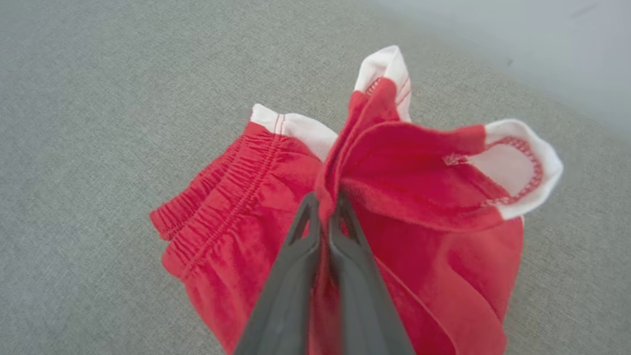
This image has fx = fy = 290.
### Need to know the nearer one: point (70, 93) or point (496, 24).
Point (70, 93)

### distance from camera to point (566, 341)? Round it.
14 centimeters

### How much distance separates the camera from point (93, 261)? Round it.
19 centimeters

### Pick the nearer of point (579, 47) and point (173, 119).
Point (173, 119)

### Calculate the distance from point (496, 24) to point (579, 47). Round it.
9 centimeters

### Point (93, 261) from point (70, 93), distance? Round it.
15 centimeters

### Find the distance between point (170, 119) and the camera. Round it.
22 centimeters

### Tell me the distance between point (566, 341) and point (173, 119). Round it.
29 centimeters

